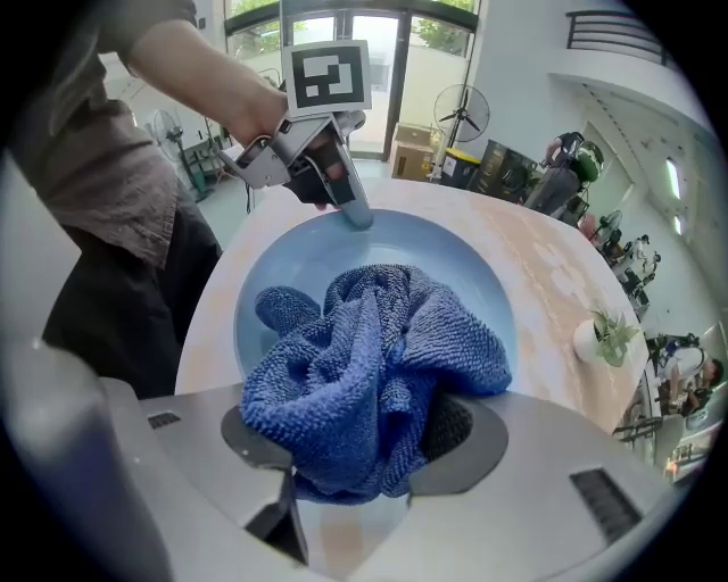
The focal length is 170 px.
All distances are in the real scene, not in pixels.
How far does the point at [220, 263] sit from the point at [405, 146]? Round it. Roughly 8 ft.
How far is the point at [453, 174] from where the picture was taken? Round it. Roughly 6 ft.
Relative to the camera, is the point at [220, 263] nearer than the point at [396, 160]? Yes.
What distance separates the point at [405, 146] from the camera? Round it. Roughly 6 ft.
Give me the range from the camera to the point at [443, 173]. Round it. Roughly 6 ft.
need distance the point at [261, 164] to the point at [453, 174]
Round it. Roughly 8 ft.
